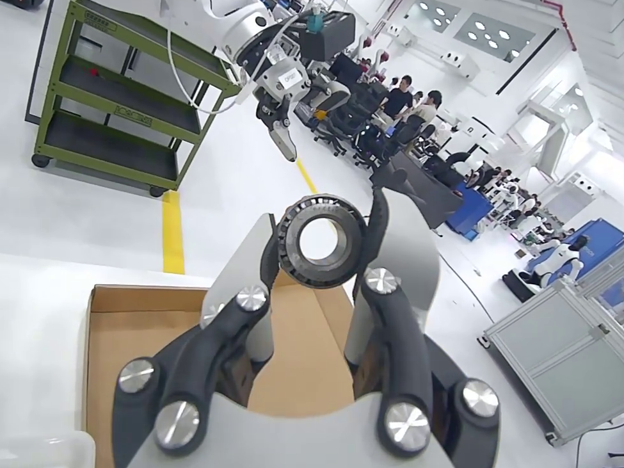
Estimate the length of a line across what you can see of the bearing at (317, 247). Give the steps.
Physical size: about 3.8 cm
Endpoints: (310, 287), (328, 194)
Apparent size = sqrt((328 - 310)^2 + (287 - 194)^2) = 95 px
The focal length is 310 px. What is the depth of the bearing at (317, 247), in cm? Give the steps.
Depth = focal length * physical size / apparent size = 310 * 3.8 / 95 = 12.4 cm
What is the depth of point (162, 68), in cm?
147.4
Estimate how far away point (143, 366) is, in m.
0.072
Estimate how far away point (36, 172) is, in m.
1.296
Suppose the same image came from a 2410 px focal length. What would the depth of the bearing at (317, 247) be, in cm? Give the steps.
Depth = focal length * physical size / apparent size = 2410 * 3.8 / 95 = 96.4 cm
